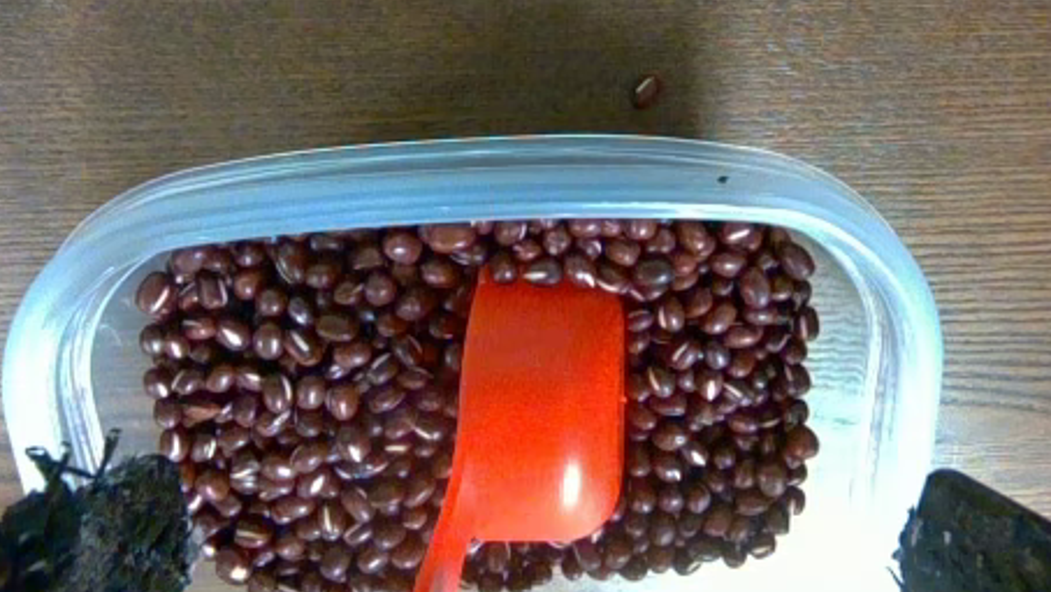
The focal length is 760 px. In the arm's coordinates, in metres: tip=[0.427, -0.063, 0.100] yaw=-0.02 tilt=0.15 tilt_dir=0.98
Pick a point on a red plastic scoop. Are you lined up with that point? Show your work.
Red plastic scoop: at (541, 421)
Spot straight below the gripper: (537, 340)
Error right in the image ≈ 0.001 m
Error up in the image ≈ -0.013 m
Image right, in the arm's axes = (cos(yaw), sin(yaw)) = (cos(-0.02), sin(-0.02)) = (1.000, -0.020)
Image up, in the arm's axes = (-sin(yaw), cos(yaw)) = (0.020, 1.000)
Move = error right × image right + error up × image up = 0.001 × (1.000, -0.020) + (-0.013) × (0.020, 1.000) = (0.001, -0.013) m
New position = tip + move = (0.427, -0.063) + (0.001, -0.013) = (0.428, -0.076) m
Length of the move = √(0.001² + (-0.013)²) = 0.013 m
Lined up (within 0.02 m)? 0.013 < 0.02, so yes
